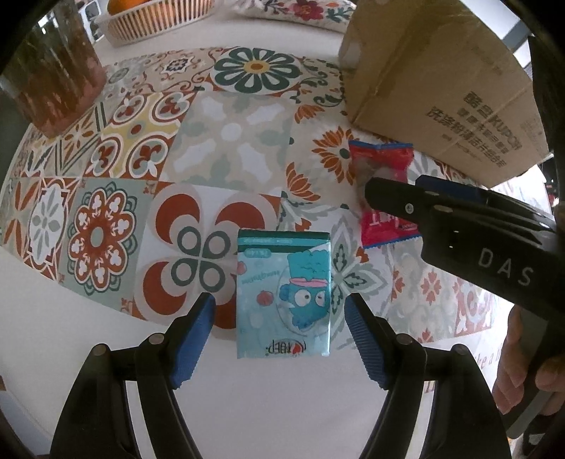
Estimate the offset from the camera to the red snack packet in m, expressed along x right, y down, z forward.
0.080, -0.057, 0.138

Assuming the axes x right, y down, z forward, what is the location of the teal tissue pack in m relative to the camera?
0.002, 0.015, 0.113

